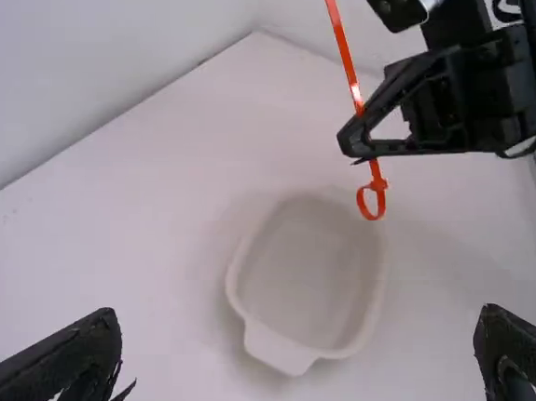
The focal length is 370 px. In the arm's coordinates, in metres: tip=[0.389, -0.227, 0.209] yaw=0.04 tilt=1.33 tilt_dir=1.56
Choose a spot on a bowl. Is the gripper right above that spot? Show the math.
Bowl: pixel (270, 339)
Where the gripper would land: below the picture
Gap right in the picture ≈ 0.016 m
Gap up in the picture ≈ 0.099 m
Picture right, in the arm's axes = (cos(yaw), sin(yaw)) = (cos(0.04), sin(0.04)) = (0.999, 0.040)
Picture up, in the arm's axes = (-sin(yaw), cos(yaw)) = (-0.040, 0.999)
Move = gap right × picture right + gap up × picture up = 0.016 × (0.999, 0.040) + 0.099 × (-0.040, 0.999) = (0.012, 0.100) m
Target = tip + move = (0.389, -0.227) + (0.012, 0.100) = (0.401, -0.127) m
Length of the move = √(0.012² + 0.100²) = 0.101 m
Lined up (within 0.02 m)? 0.101 ≥ 0.02, so no
